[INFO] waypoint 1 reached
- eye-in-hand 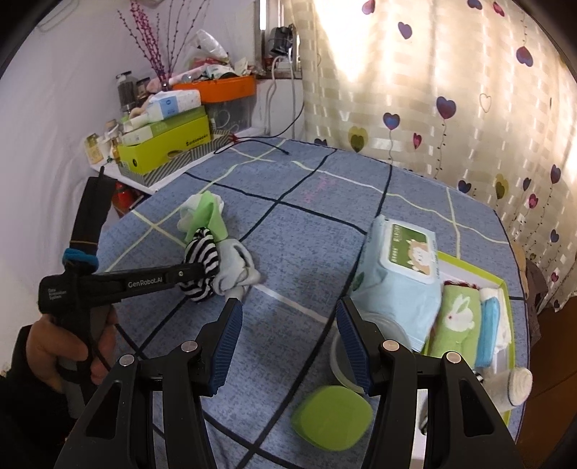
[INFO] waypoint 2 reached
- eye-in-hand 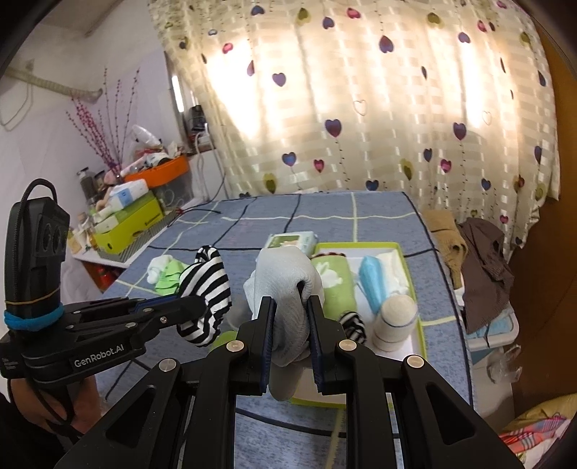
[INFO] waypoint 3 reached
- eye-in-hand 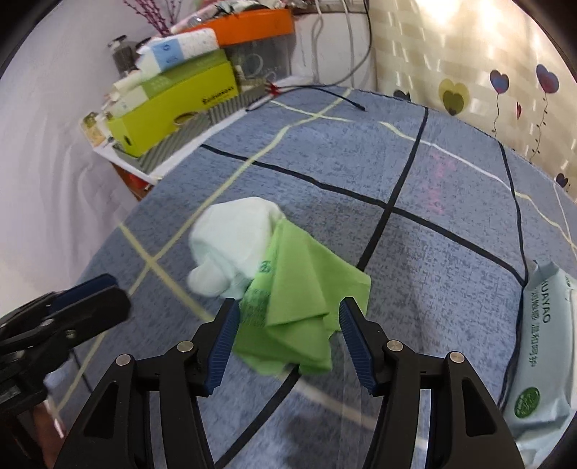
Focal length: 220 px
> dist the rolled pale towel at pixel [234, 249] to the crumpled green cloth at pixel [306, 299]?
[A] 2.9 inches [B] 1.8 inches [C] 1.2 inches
[B] 1.8 inches
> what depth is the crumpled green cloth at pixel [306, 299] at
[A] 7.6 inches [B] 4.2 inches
[B] 4.2 inches
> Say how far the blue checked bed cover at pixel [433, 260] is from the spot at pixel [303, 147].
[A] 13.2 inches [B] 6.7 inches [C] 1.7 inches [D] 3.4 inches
[B] 6.7 inches
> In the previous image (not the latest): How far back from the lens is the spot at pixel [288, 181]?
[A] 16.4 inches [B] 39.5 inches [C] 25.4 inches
[C] 25.4 inches
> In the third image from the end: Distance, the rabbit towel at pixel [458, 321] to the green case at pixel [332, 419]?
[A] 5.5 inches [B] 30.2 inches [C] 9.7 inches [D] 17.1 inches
[A] 5.5 inches
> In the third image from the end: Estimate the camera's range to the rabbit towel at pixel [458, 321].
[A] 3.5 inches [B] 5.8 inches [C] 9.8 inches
[B] 5.8 inches
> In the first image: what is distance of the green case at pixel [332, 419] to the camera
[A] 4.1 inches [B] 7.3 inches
[A] 4.1 inches
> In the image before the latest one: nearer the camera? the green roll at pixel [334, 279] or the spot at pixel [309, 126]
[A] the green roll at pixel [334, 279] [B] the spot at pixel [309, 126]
[A] the green roll at pixel [334, 279]
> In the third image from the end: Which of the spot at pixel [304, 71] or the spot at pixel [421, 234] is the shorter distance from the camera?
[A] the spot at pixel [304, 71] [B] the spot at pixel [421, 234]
[B] the spot at pixel [421, 234]
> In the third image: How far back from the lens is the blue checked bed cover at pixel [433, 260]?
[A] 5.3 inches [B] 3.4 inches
[A] 5.3 inches
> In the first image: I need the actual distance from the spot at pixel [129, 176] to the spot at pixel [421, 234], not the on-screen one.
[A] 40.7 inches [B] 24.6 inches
[B] 24.6 inches
